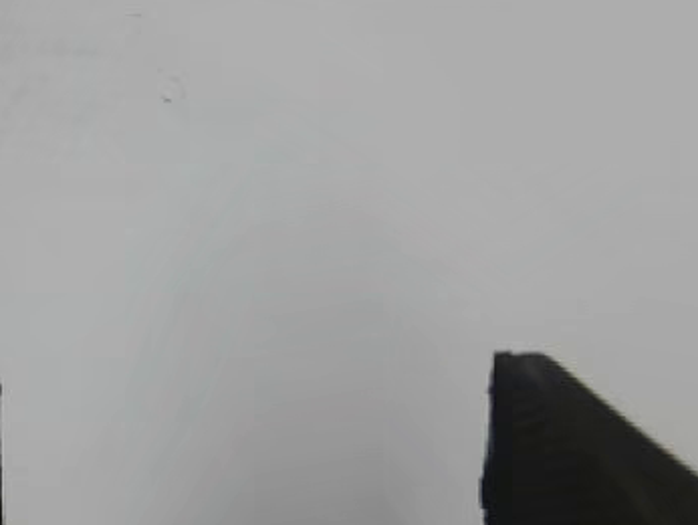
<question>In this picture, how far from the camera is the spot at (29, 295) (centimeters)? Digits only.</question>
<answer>40.9</answer>
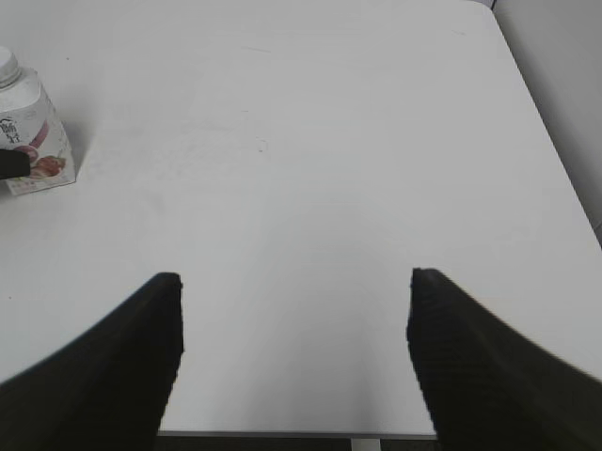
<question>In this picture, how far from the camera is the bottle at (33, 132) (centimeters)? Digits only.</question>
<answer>41.2</answer>
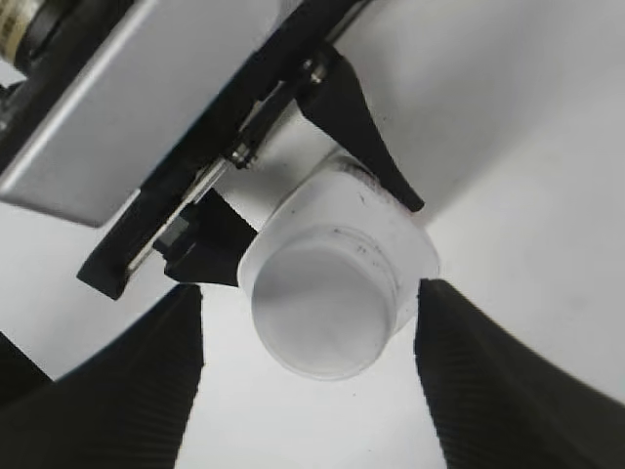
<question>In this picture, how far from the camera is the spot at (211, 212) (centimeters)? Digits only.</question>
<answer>19.9</answer>
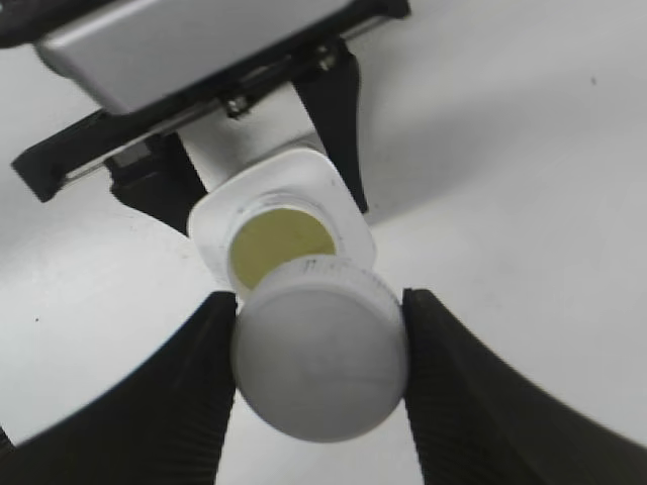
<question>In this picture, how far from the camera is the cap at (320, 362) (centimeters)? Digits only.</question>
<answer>10.2</answer>
